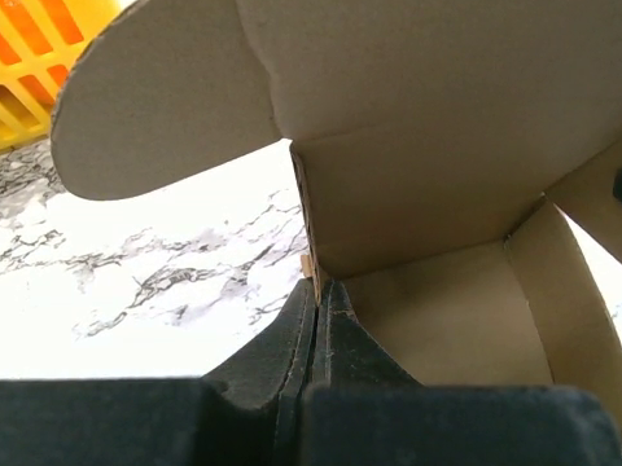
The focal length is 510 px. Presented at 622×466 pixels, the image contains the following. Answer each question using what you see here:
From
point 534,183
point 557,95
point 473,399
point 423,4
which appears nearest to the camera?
point 473,399

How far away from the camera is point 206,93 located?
0.088 meters

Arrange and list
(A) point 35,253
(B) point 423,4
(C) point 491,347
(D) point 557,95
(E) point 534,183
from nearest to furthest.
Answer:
(B) point 423,4
(D) point 557,95
(E) point 534,183
(C) point 491,347
(A) point 35,253

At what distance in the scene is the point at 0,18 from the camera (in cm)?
21.7

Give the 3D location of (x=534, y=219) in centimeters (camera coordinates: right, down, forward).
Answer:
(10.1, -0.6, 22.3)

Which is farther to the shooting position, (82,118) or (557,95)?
(557,95)

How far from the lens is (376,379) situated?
3.09 inches

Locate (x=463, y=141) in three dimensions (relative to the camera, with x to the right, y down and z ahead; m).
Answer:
(0.040, -0.024, 0.130)

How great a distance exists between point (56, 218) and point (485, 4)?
0.899 feet

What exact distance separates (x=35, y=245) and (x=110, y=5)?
135 millimetres

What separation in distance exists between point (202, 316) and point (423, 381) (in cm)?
11.7

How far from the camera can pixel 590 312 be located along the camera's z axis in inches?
7.91

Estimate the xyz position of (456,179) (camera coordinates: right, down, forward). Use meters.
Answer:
(0.046, -0.017, 0.158)

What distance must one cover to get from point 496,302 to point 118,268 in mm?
201

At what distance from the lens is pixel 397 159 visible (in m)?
0.134

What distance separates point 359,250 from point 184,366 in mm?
112

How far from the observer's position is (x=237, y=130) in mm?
102

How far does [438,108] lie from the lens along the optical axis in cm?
11.0

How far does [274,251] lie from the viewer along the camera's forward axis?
0.278m

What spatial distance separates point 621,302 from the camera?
25.8 centimetres

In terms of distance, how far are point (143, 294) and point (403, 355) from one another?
140mm

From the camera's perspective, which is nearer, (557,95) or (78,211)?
(557,95)

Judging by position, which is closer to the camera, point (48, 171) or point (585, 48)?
point (585, 48)
